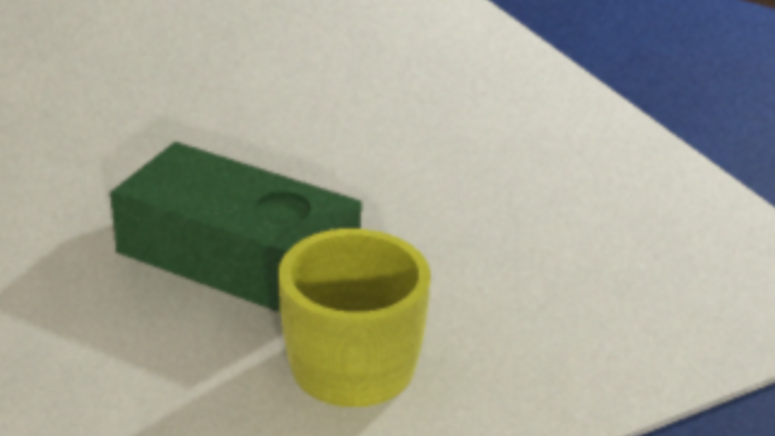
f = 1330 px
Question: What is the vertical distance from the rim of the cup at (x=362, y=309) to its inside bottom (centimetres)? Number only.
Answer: 3.3

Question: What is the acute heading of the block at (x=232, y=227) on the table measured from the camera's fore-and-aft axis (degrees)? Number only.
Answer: 64

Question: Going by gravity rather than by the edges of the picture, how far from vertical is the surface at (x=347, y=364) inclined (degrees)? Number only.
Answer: 5

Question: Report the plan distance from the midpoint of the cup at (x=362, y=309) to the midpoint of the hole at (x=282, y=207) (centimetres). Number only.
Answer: 6.1

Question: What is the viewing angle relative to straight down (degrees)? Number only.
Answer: 55

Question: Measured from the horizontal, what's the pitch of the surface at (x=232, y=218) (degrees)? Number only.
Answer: 1

